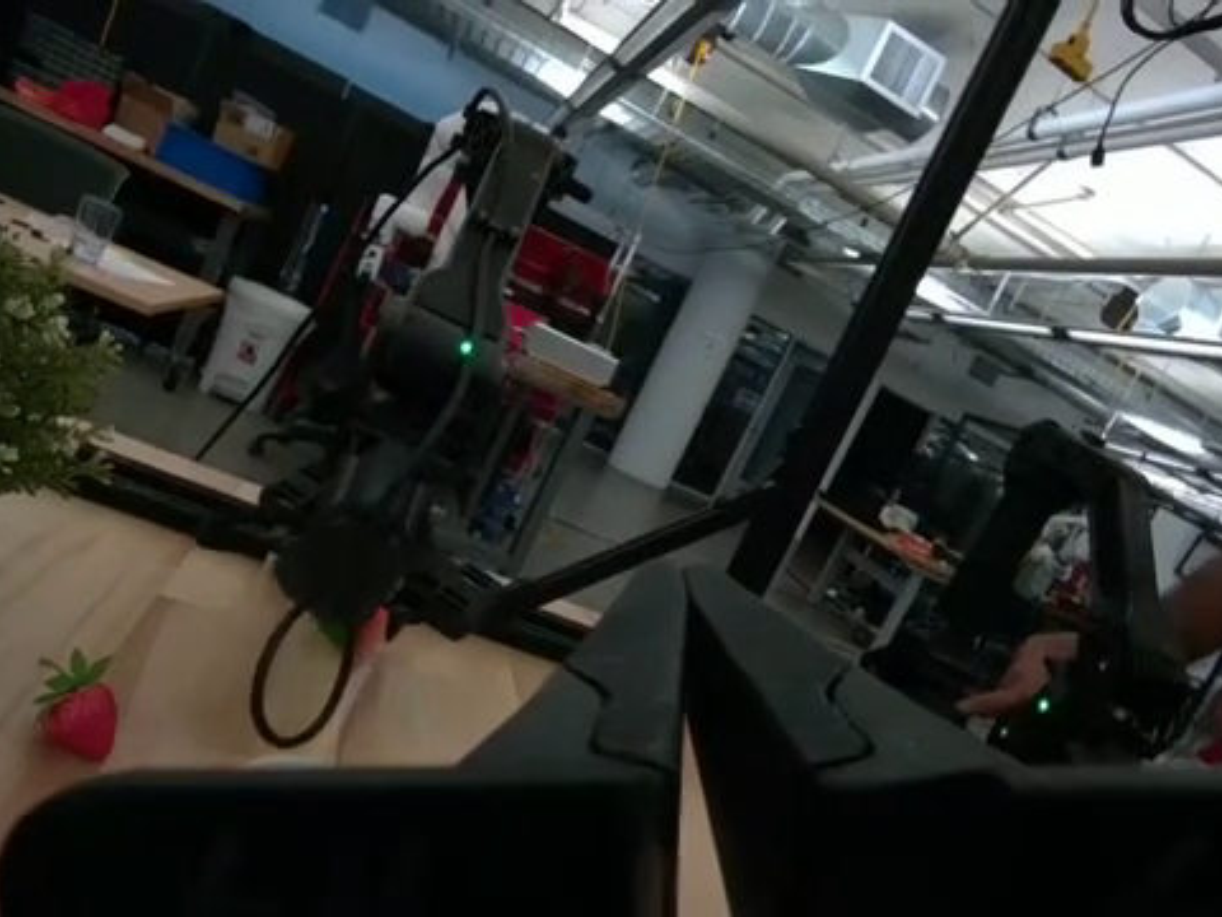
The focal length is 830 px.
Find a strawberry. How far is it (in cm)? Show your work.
Pixel: (80, 701)
Edges: (76, 650), (76, 752)
Span in the image = 752 - 650 = 102 px
True span: about 4.9 cm
Distance = focal length * true span / span in the image = 830 * 4.9 / 102 = 39.9 cm
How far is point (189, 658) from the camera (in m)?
0.519
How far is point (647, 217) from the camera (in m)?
5.337
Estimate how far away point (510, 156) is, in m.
0.563
